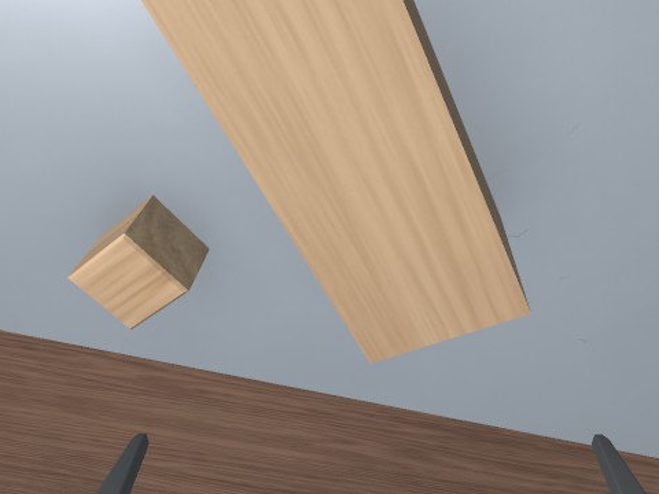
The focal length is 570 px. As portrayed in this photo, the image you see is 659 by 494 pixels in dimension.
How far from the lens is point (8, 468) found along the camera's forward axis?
0.32 metres

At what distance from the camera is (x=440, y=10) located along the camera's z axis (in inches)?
6.67

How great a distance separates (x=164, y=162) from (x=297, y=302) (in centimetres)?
7.6

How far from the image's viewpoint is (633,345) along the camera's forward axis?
0.760 ft

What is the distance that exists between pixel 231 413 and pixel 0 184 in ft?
0.47

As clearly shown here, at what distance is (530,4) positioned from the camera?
0.545ft

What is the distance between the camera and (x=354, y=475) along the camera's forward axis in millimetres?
296

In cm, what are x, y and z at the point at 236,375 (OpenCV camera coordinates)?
(-4.2, 5.9, 26.2)

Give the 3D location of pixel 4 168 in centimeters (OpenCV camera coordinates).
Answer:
(-11.9, -2.9, 21.4)

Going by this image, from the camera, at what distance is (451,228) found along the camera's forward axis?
0.481ft

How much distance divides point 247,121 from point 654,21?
125 millimetres

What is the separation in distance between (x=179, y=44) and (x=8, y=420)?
250 mm

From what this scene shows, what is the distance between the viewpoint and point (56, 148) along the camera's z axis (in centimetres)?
20.8

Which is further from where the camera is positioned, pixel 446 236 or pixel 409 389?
pixel 409 389

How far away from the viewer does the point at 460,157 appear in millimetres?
136
